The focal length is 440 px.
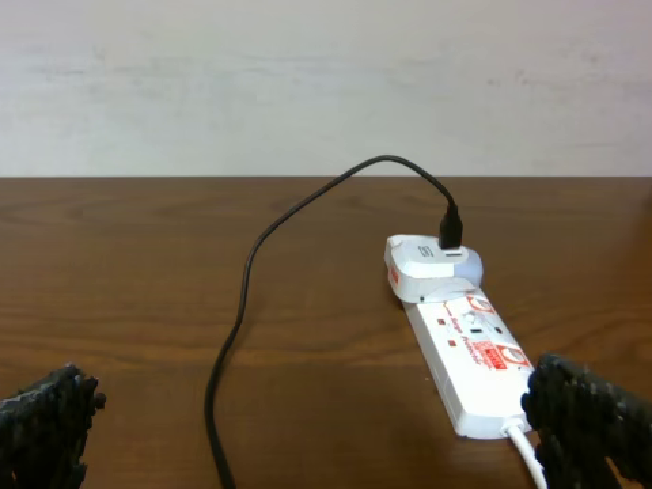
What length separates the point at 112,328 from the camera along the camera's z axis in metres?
0.34

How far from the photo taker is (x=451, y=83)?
1.888 ft

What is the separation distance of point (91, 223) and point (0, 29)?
25.5cm

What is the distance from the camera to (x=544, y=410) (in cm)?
9.0

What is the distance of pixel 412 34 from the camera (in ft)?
1.77

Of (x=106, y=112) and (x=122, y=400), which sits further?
(x=106, y=112)

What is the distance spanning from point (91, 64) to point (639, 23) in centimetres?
67.1

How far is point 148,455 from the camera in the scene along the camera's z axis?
0.25m

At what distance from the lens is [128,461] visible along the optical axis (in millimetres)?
247

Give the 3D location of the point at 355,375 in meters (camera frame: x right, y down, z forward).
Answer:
(0.020, 0.092, 0.313)

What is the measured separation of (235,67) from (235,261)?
26.2 centimetres

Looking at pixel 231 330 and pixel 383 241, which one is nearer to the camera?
pixel 231 330

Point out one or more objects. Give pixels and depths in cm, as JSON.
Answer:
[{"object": "strip", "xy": [472, 349], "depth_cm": 30.4}]

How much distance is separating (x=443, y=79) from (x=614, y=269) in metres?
0.30

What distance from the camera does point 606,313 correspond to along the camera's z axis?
388 mm

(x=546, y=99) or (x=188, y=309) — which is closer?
(x=188, y=309)

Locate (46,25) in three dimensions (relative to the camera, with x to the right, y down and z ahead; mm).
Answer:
(-325, -256, 487)

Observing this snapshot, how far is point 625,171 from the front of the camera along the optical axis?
0.67 meters
